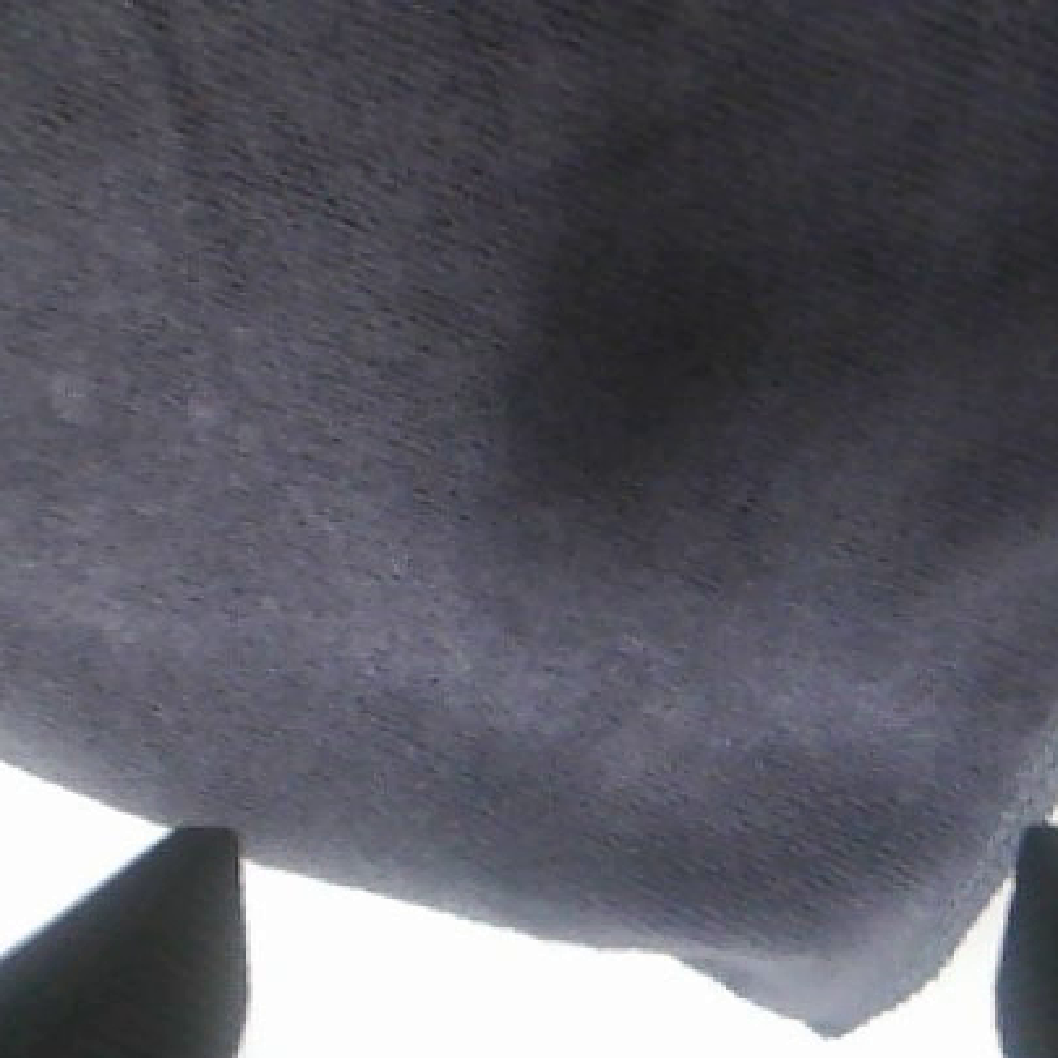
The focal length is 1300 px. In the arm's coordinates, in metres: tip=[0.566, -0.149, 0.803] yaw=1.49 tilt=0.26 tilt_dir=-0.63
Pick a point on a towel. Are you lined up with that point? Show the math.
Towel: pixel (573, 471)
Where the gripper would land: (675, 587)
Gap right in the picture: about -0.013 m
Gap up in the picture: about 0.016 m
Picture right, in the arm's axes = (cos(yaw), sin(yaw)) = (cos(1.49), sin(1.49)) = (0.081, 0.997)
Picture up, in the arm's axes = (-sin(yaw), cos(yaw)) = (-0.997, 0.081)
Move = gap right * picture right + gap up * picture up = -0.013 * (0.081, 0.997) + 0.016 * (-0.997, 0.081) = (-0.017, -0.012) m
New position = tip + move = (0.566, -0.149) + (-0.017, -0.012) = (0.549, -0.161) m
Distance to move = sqrt((-0.017)^2 + (-0.012)^2) = 0.021 m
Lined up (within 0.02 m)? 0.021 >= 0.02, so no
